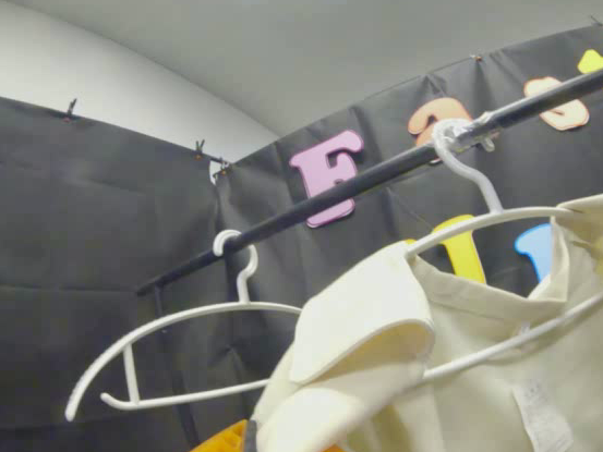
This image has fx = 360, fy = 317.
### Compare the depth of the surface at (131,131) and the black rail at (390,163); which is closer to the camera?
The black rail at (390,163)

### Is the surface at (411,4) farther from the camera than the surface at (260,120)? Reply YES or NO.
NO

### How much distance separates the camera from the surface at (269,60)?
2.36 m

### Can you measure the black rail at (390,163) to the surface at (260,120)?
2.88 m

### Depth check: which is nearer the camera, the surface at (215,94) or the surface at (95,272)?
The surface at (95,272)

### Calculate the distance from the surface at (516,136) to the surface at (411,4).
1.78 m

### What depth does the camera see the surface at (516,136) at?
0.86 m

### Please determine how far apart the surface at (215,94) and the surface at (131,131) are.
1.65 m

